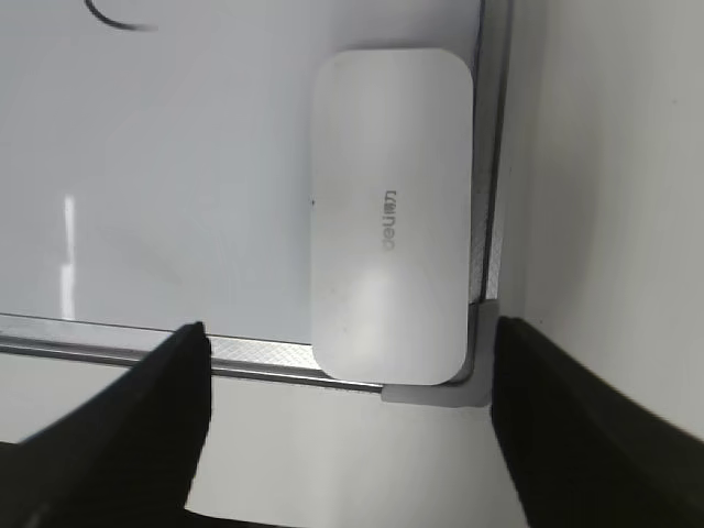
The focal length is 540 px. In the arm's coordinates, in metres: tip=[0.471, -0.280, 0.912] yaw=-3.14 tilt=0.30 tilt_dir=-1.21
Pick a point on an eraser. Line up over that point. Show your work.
Eraser: at (385, 210)
Where the gripper would land: (370, 268)
Offset right in the image ≈ 0.006 m
Offset up in the image ≈ 0.023 m
Image right, in the arm's axes = (cos(yaw), sin(yaw)) = (cos(-3.14), sin(-3.14)) = (-1.000, -0.002)
Image up, in the arm's axes = (-sin(yaw), cos(yaw)) = (0.002, -1.000)
Move = offset right · image right + offset up · image up = 0.006 · (-1.000, -0.002) + 0.023 · (0.002, -1.000) = (-0.006, -0.023) m
New position = tip + move = (0.471, -0.280) + (-0.006, -0.023) = (0.465, -0.303) m
Length of the move = √((-0.006)² + (-0.023)²) = 0.024 m
Lined up to begin with (within 0.02 m)? 0.024 ≥ 0.02, so no
